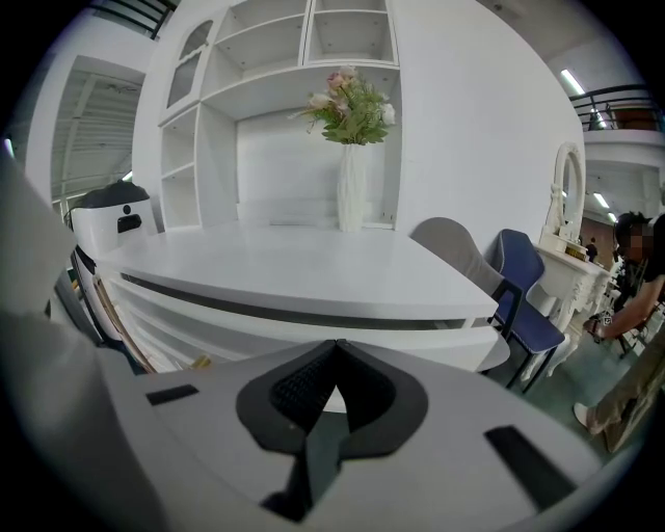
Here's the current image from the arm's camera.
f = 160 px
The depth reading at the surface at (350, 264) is 19 centimetres.
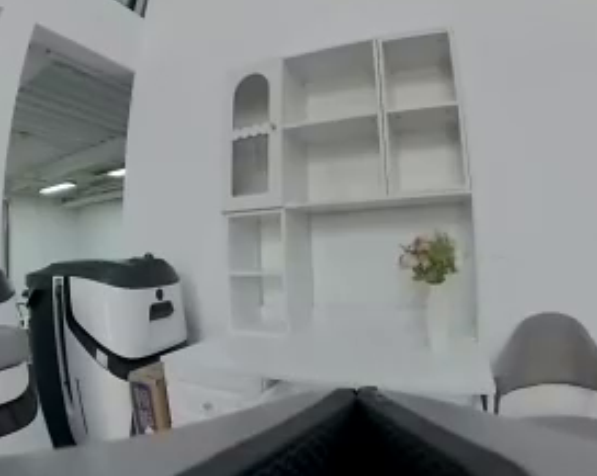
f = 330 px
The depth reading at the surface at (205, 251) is 175 centimetres.
